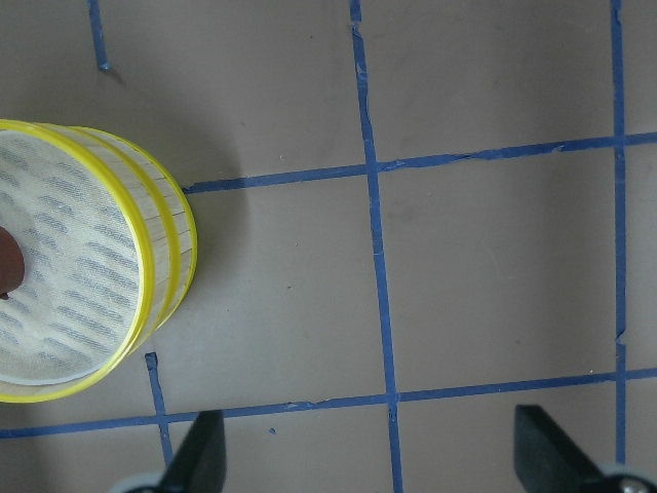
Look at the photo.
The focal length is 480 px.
### Check whether the distance from the camera to the point at x=72, y=166 exceeds 200 mm. (Y/N)
Y.

### dist the point at x=72, y=166 to the point at x=187, y=238? No need to be exact.
About 111 mm.

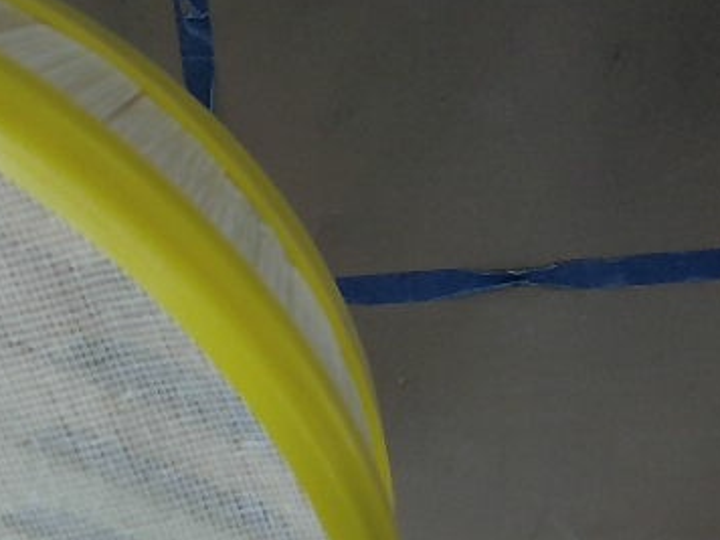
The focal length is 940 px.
### Check whether the distance from the camera to the point at x=146, y=90 exceeds 62 mm. (Y/N)
Y.

### dist the point at x=41, y=114 to the point at x=27, y=191? No need to be exact.
About 8 mm.

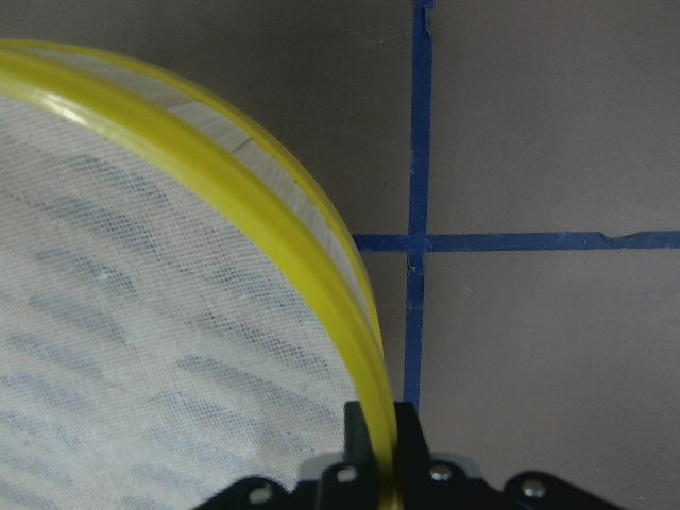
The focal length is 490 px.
### Check whether the distance from the camera to the point at x=177, y=273 exceeds 60 mm. (Y/N)
Y.

### dist the point at x=306, y=264 to the point at x=2, y=324? No need to be exact.
About 108 mm.

